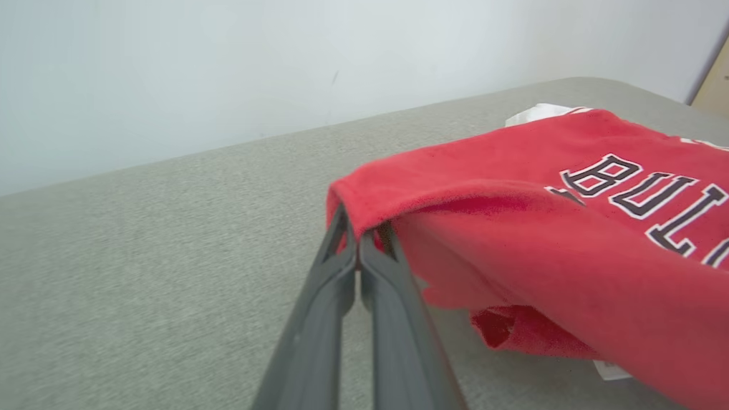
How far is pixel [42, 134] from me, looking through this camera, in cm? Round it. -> 35 centimetres, roughly.
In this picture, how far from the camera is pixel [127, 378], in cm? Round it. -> Somewhere near 14 centimetres.
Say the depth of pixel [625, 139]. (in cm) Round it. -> Depth: 28 centimetres.
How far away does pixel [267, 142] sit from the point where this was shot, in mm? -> Somewhere near 329 millimetres.
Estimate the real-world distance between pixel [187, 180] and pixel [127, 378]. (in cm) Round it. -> About 15 centimetres, straight-line.
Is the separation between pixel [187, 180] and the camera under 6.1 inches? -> Nope
